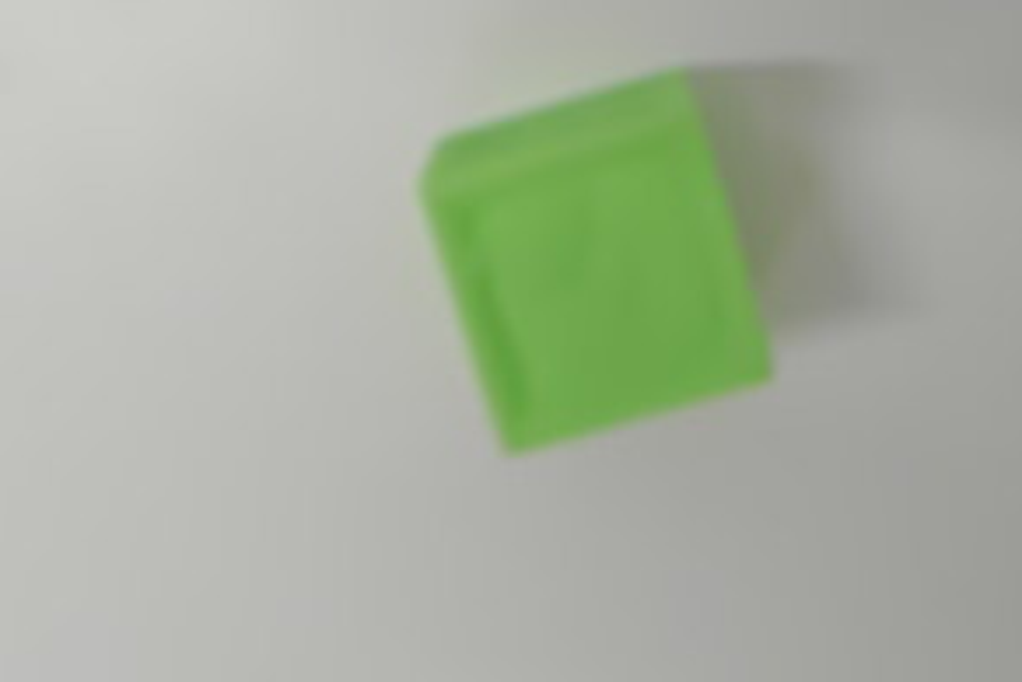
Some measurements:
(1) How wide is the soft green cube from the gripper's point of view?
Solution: about 0.053 metres
